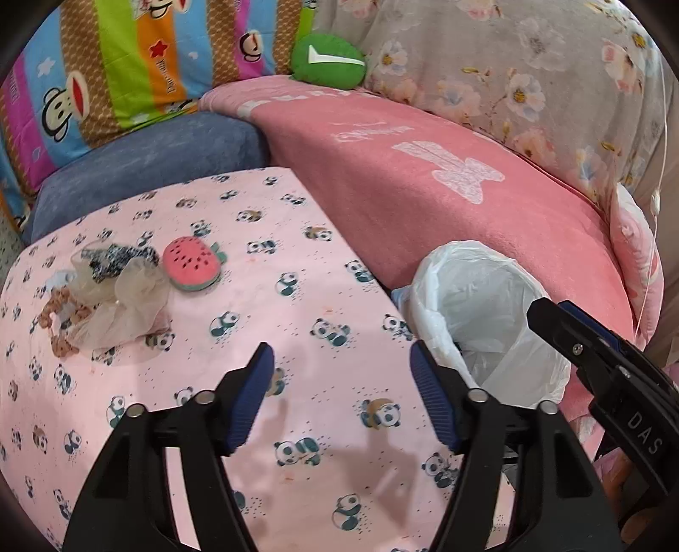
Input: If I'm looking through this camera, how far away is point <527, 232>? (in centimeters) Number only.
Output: 37.9
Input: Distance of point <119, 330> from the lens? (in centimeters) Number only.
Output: 17.5
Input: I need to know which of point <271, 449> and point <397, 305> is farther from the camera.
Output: point <397, 305>
